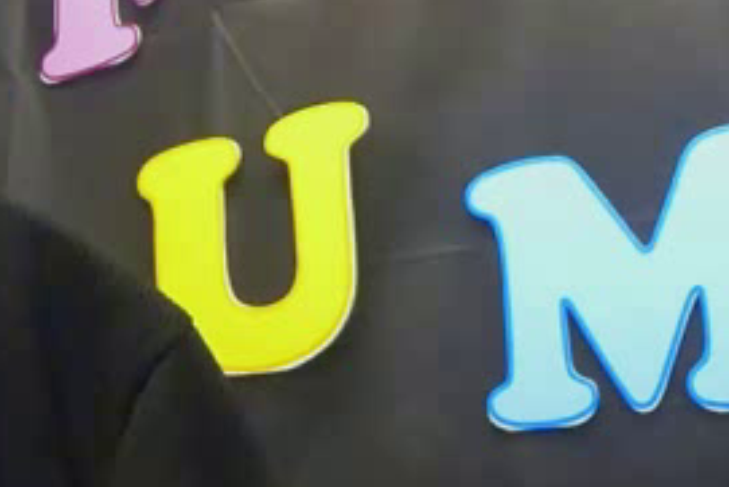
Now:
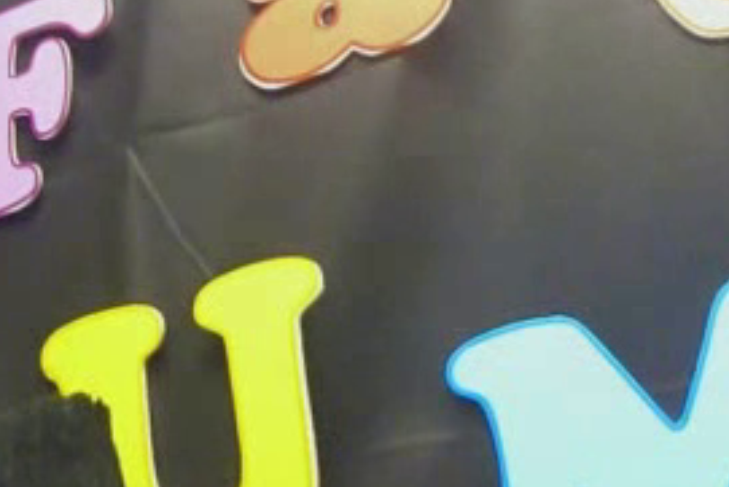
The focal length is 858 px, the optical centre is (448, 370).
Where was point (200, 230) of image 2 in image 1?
[271, 78]
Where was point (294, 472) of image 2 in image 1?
[338, 272]
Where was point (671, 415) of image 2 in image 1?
[642, 241]
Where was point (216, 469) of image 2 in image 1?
[276, 269]
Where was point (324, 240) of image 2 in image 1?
[371, 89]
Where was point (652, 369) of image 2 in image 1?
[630, 204]
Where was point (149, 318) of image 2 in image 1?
[227, 148]
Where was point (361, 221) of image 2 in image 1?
[402, 76]
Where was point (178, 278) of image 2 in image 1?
[253, 116]
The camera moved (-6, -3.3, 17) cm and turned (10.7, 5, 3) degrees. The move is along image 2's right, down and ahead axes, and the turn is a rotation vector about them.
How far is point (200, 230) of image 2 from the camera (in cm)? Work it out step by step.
Same point in image 1: (271, 78)
Lens distortion: too large to triangulate
Estimated depth: about 76.1 cm
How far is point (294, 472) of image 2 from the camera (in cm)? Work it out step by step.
Same point in image 1: (338, 272)
Lens distortion: too large to triangulate
Estimated depth: about 66.8 cm
